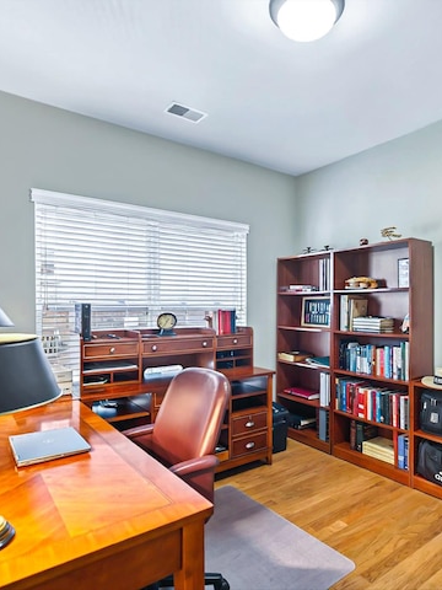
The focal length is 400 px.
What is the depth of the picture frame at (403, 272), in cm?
327.9
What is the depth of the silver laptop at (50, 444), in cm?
166.1
